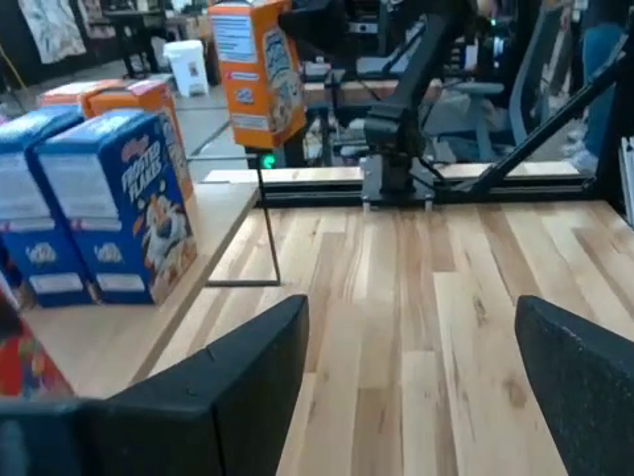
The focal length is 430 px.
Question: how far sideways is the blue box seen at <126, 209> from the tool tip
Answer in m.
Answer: 0.17 m left.

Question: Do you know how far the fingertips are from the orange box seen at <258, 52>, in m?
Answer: The gap is 0.33 m.

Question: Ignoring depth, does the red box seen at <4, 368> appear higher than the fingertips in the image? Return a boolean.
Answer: False.

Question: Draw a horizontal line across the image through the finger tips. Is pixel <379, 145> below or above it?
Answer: In the image, pixel <379, 145> is above the finger tips.

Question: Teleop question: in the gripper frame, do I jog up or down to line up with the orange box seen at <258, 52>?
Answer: In the tool frame, pointing straight at the orange box seen at <258, 52> requires the gripper to move up.

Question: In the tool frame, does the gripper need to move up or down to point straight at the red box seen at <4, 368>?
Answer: In the tool frame, the vertical direction toward the red box seen at <4, 368> is down.

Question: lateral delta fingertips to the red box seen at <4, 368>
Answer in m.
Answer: For the red box seen at <4, 368>: 0.18 m left.

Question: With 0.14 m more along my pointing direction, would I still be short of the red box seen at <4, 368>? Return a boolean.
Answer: false

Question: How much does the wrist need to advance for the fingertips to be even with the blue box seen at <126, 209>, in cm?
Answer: 17 cm ahead.

